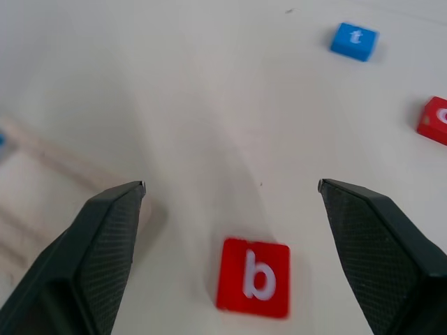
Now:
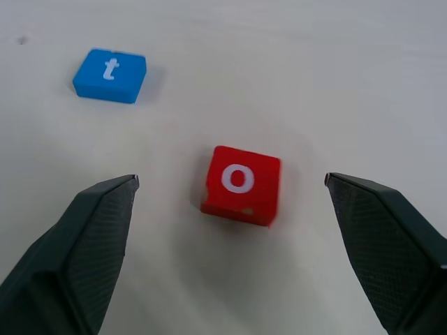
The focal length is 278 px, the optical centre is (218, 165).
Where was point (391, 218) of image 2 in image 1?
on the gripper
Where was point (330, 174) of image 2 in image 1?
on the gripper
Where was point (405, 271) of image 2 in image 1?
on the gripper
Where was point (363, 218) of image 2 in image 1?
on the gripper
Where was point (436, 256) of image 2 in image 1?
on the gripper
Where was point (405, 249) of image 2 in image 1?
on the gripper
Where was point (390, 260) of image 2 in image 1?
on the gripper
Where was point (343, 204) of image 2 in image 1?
on the gripper
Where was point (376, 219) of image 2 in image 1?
on the gripper
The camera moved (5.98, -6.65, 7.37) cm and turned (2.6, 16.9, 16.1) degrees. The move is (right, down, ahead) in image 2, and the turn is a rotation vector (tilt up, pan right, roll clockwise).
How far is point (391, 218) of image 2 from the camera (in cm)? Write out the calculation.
Same point in image 1: it moves with the camera, so can't triangulate
Depth ≈ 6.7 cm
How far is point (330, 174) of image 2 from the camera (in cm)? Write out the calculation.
Same point in image 1: it moves with the camera, so can't triangulate
Depth ≈ 10.1 cm
